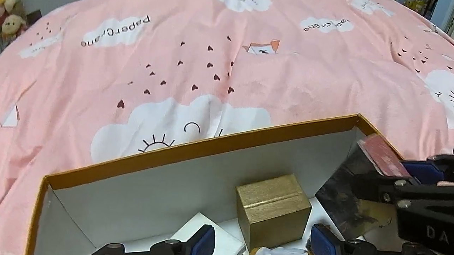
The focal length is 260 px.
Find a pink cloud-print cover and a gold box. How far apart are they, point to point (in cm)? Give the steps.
Pink cloud-print cover: pixel (161, 64), depth ≈ 40.6 cm
Gold box: pixel (273, 209), depth ≈ 22.7 cm
Difference across the image ≈ 28.3 cm
Depth difference = 40.6 - 22.7 = 17.9 cm
Total distance = √(difference across the image² + depth difference²) = √(28.3² + 17.9²) = 33.5 cm
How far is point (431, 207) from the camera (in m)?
0.108
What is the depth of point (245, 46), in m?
0.454
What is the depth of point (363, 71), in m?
0.370
